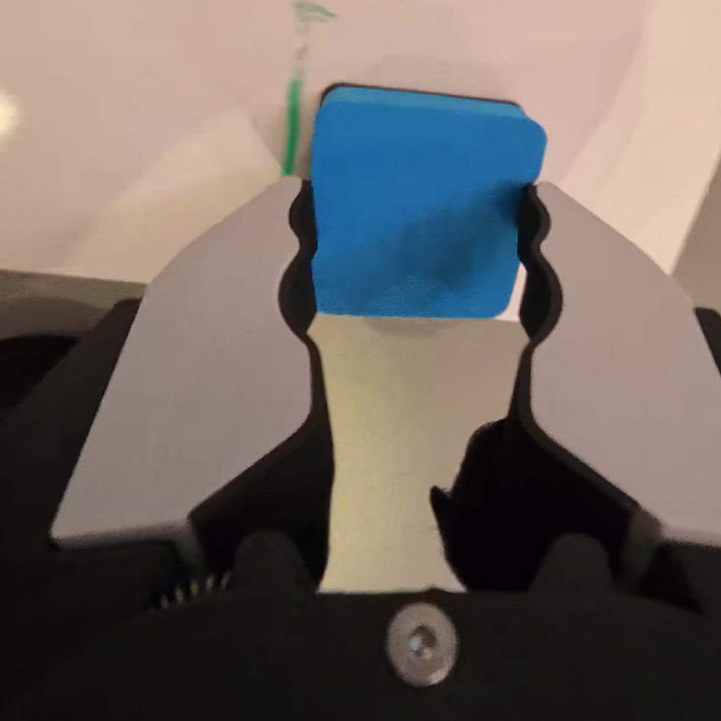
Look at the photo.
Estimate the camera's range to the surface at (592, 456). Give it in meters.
0.071
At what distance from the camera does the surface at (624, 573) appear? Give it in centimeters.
7.0
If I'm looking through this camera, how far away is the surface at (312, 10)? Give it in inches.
4.7
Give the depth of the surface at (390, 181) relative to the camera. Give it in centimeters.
12.2
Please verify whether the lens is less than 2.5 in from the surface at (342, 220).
no
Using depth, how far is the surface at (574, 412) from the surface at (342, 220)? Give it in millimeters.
70
